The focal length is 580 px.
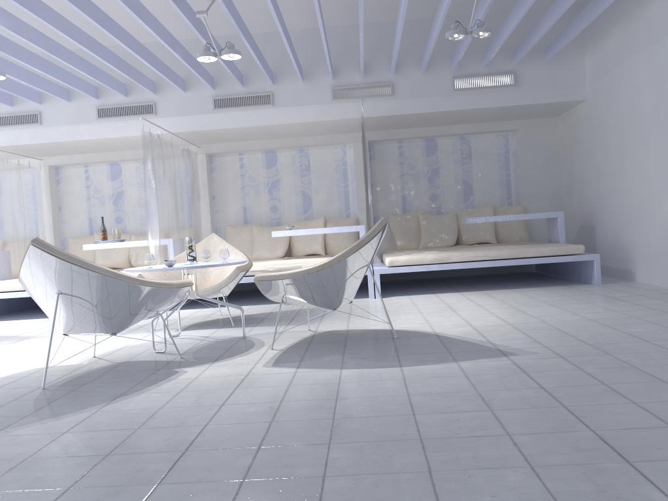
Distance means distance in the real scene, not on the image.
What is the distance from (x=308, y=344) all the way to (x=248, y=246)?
14.1 ft

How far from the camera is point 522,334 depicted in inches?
135

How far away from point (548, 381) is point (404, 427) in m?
0.78

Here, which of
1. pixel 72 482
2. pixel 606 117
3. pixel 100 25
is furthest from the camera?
pixel 606 117

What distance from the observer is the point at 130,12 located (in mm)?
4391

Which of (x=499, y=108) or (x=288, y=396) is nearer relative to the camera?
(x=288, y=396)

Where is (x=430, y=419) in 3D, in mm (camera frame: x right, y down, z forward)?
(337, 593, 2025)

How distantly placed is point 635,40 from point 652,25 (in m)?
0.31

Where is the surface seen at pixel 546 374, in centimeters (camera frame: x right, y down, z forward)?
(93, 54, 252)

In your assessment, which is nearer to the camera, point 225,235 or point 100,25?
point 100,25

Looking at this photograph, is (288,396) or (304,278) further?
(304,278)

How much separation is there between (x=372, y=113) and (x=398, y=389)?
4.81 m

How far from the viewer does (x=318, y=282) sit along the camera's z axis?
3.36 meters

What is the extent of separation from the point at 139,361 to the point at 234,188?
4.87 metres

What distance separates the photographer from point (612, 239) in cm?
618

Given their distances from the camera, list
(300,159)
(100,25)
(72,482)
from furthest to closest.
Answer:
(300,159) > (100,25) > (72,482)

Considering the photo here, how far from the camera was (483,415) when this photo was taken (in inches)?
80.1

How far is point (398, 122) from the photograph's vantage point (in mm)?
7178

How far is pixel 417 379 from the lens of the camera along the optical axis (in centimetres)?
257

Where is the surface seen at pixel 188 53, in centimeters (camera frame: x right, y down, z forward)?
(-146, -198, 580)

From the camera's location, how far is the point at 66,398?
2.67m

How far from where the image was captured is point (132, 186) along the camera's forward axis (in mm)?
8107

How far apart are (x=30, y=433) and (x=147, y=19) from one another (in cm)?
360
